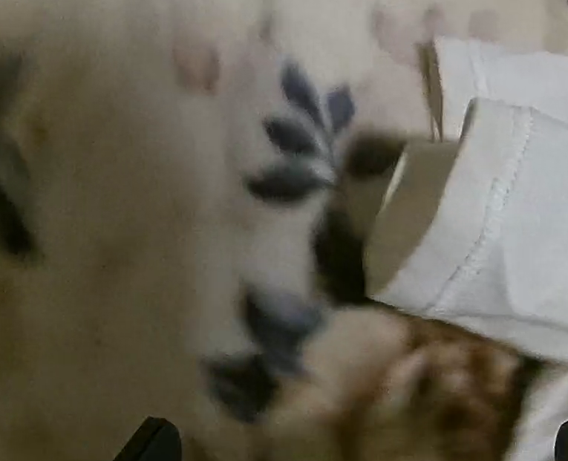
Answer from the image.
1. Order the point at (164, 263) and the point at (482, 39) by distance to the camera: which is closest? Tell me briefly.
Looks like the point at (164, 263).
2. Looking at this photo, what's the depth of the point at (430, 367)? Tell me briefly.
12.8 centimeters from the camera.
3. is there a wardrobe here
No.
